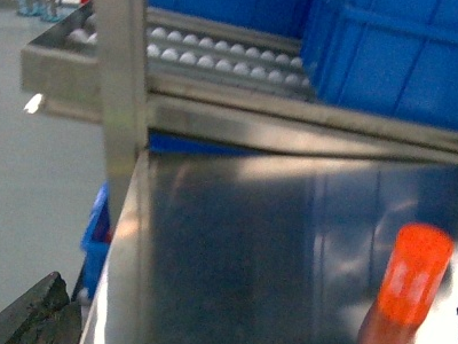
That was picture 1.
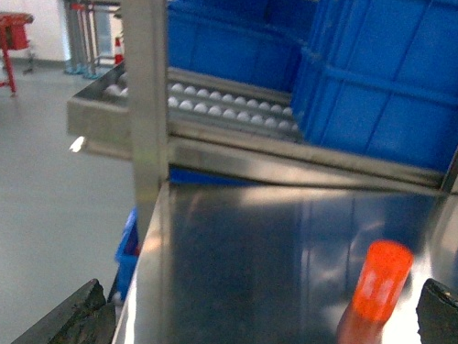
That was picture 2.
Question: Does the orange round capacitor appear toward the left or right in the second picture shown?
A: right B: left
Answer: A

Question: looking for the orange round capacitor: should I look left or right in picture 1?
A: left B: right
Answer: B

